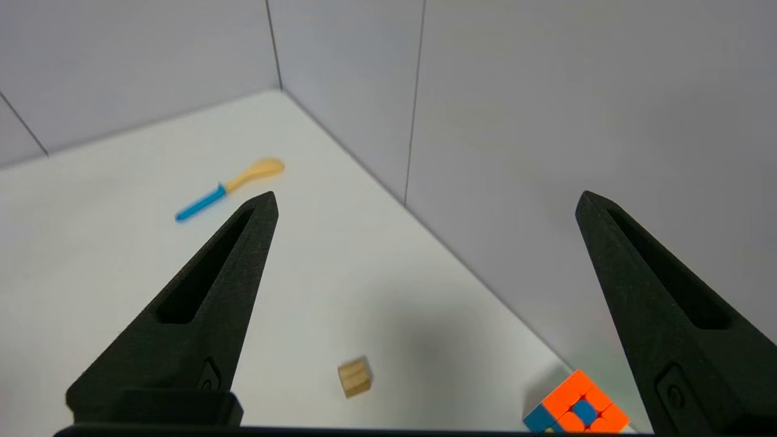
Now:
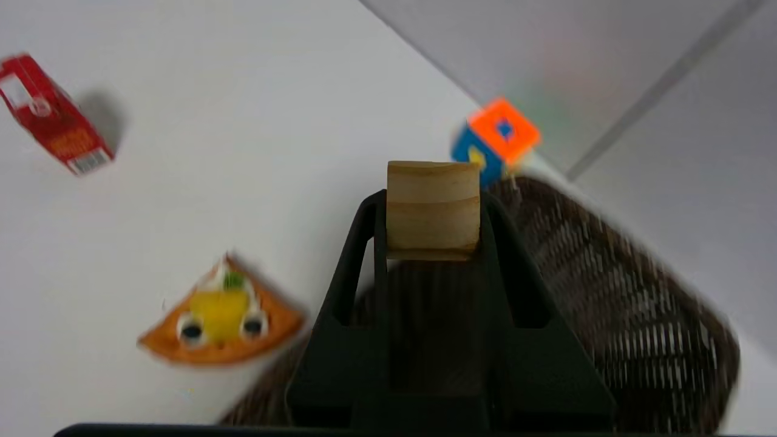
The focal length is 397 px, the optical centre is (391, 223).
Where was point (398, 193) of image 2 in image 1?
moved
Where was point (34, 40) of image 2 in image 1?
[146, 289]
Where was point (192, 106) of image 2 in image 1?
[265, 361]
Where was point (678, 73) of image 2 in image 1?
out of view
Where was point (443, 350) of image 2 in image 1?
out of view
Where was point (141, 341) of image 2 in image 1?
out of view
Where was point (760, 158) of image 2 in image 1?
out of view
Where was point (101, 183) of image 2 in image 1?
out of view
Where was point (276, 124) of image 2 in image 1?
[342, 384]
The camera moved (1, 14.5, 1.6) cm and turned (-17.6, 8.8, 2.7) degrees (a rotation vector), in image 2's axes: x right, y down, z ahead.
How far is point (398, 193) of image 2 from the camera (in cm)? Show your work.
Same point in image 1: it moved, so can't triangulate
Depth ≈ 11.8 cm
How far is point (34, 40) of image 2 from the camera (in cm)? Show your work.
Same point in image 1: (146, 289)
Lens distortion: small
With the camera's turn undone = (146, 289) rotated by (17.6, -8.8, -2.7) degrees = (56, 181)
Parallax in y = 181 − 40 = 141 px
Pixels from centre = 181 − 223 = -42 px
Depth = (focal length × move down − pixels from centre × move ahead) / parallax = (397 × 14.5 − (-42) × 1.6) / 141 = (5756.5 − (-67.2)) / 141 = 5823.7 / 141 = 41.3 cm
